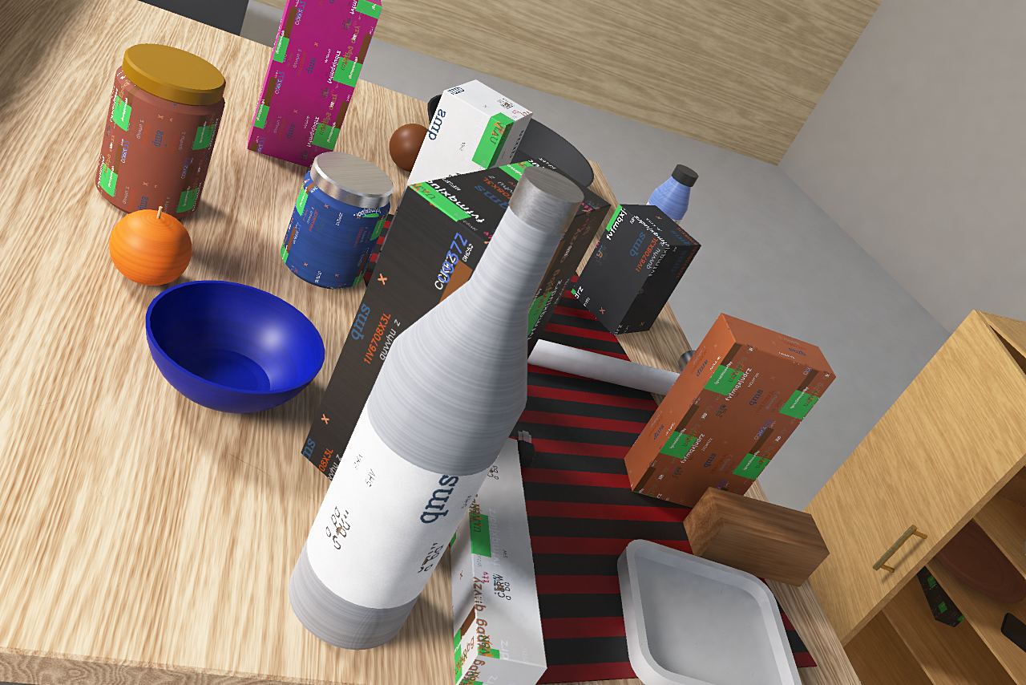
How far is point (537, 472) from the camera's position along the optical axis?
0.73m

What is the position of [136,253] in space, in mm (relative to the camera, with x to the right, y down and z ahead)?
(-284, -67, 680)

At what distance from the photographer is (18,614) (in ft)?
1.52

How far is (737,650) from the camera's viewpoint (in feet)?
2.16

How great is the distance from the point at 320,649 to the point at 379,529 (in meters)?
0.10

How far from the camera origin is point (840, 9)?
422.1 centimetres

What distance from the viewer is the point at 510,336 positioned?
432 millimetres

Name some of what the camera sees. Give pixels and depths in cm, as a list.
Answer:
- jar [160,130]: 73.3 cm
- box [496,584]: 56.6 cm

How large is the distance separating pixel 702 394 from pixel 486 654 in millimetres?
285

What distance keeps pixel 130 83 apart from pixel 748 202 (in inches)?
140.22

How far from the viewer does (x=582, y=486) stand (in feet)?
2.43

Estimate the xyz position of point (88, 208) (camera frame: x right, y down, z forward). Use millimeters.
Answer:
(-360, -114, 764)

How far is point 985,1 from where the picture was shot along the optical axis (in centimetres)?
378.6

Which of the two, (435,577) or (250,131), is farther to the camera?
(250,131)

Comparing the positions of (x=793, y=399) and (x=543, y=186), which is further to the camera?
(x=793, y=399)

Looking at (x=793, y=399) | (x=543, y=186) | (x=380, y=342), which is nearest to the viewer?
(x=543, y=186)

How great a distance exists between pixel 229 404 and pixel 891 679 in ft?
5.46

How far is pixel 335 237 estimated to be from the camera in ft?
2.56
